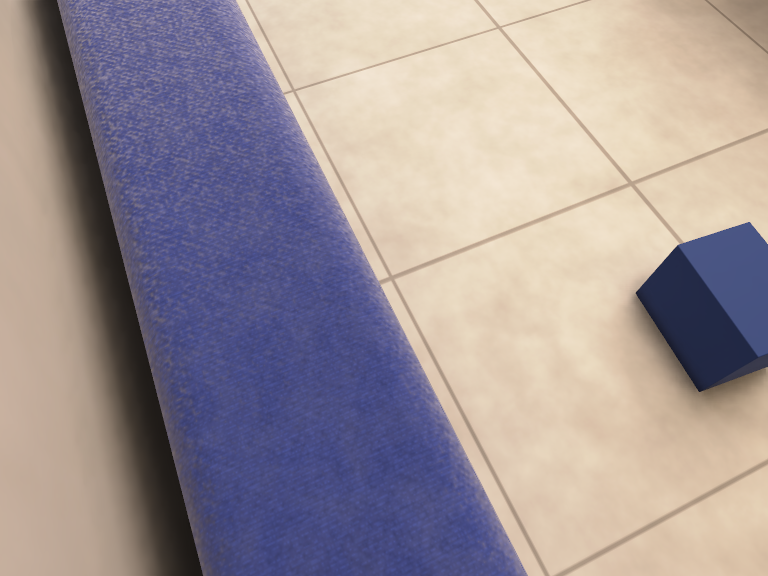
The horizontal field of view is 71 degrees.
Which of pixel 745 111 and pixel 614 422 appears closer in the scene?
pixel 614 422

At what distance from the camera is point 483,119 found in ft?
4.320

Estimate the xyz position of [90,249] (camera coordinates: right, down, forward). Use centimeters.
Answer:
(-41.9, -5.5, 76.6)

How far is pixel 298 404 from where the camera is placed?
1.615 ft

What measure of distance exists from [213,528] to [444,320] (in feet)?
2.229

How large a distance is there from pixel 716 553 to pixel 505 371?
0.434m

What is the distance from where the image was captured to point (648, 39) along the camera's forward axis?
145.6 centimetres

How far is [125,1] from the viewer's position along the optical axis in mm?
773

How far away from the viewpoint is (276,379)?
19.83 inches

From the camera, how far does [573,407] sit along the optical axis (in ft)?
3.204

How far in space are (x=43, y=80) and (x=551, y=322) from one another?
0.989 meters

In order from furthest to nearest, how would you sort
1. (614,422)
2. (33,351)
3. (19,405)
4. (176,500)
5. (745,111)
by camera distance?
(745,111), (614,422), (176,500), (33,351), (19,405)

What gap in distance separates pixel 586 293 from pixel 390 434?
2.430ft

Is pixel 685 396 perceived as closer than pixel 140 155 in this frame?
No

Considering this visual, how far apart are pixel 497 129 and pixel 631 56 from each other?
46.2 centimetres

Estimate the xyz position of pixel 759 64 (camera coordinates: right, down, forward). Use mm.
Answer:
(986, -587, 1408)

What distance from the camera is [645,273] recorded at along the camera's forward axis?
110.9 centimetres

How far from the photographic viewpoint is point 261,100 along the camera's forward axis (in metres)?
0.681

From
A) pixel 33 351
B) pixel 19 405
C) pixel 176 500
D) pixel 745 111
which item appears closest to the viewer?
pixel 19 405

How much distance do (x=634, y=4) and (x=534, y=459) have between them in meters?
1.334

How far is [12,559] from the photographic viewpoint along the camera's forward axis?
1.135 ft

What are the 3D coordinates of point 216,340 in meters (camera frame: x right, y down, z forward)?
(-0.163, 0.051, 0.523)

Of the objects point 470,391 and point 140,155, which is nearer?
point 140,155
